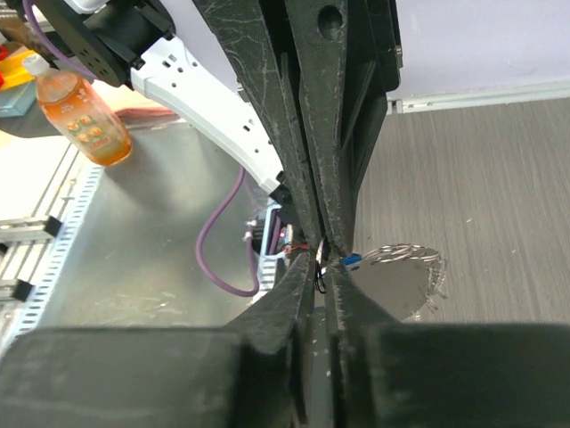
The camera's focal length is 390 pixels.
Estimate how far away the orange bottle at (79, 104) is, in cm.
62.3
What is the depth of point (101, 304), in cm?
56.7
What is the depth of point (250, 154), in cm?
42.5
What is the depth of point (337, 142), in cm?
13.1
